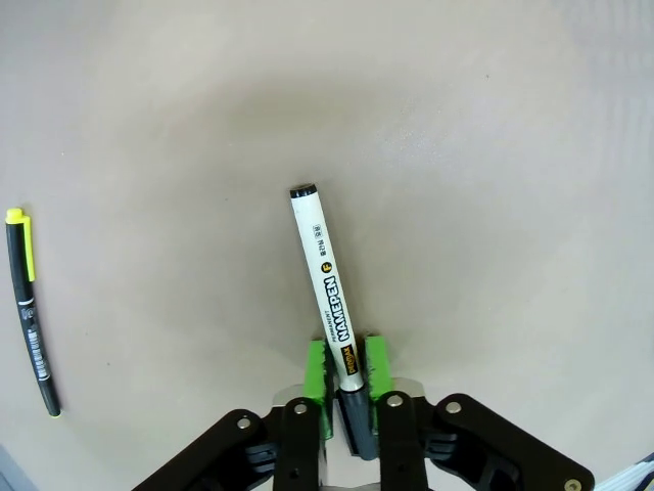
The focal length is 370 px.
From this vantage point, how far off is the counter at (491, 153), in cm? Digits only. 14.0
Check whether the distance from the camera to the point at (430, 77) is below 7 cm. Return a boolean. False
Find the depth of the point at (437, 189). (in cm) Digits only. 14.5
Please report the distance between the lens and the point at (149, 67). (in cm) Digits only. 12.4
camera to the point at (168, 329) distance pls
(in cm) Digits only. 16.5
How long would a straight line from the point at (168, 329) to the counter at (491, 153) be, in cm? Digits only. 16.7
